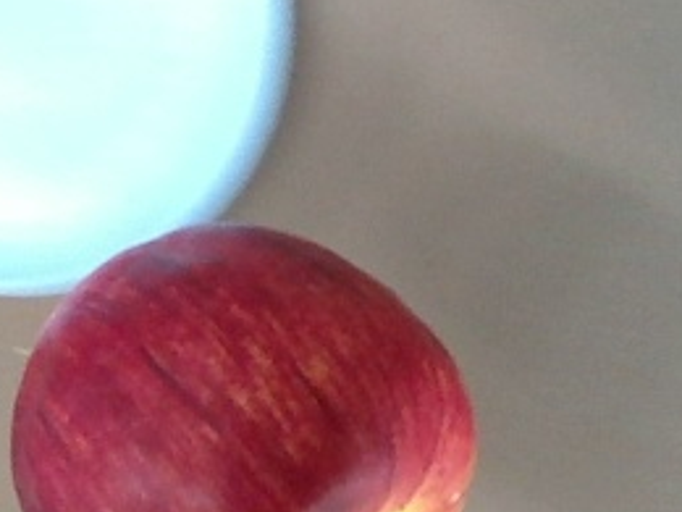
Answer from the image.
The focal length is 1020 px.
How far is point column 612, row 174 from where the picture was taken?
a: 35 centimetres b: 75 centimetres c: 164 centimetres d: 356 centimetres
a

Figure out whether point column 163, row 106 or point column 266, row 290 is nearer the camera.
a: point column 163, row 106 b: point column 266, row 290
b

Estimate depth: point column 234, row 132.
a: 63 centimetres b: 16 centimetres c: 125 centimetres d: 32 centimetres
d

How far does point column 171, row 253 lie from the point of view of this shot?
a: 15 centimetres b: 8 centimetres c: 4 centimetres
a

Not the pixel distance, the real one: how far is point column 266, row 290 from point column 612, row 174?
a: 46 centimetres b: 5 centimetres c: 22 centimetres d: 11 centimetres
c

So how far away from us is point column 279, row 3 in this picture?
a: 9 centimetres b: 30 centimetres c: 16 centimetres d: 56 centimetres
b

